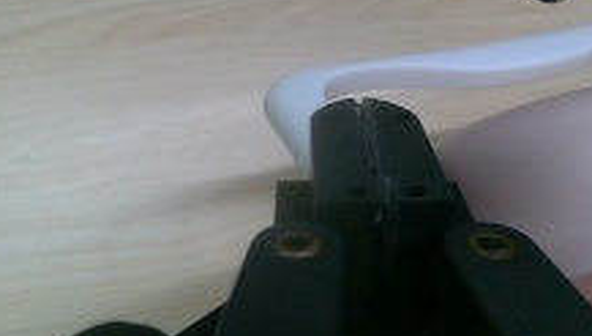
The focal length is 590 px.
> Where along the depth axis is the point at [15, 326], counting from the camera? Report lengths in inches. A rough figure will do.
12
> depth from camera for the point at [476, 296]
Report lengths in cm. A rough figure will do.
7
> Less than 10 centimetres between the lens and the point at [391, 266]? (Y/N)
Y
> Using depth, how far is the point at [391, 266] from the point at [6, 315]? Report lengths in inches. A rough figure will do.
12
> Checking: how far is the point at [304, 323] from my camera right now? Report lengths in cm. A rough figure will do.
6
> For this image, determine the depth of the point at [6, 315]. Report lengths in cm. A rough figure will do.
32
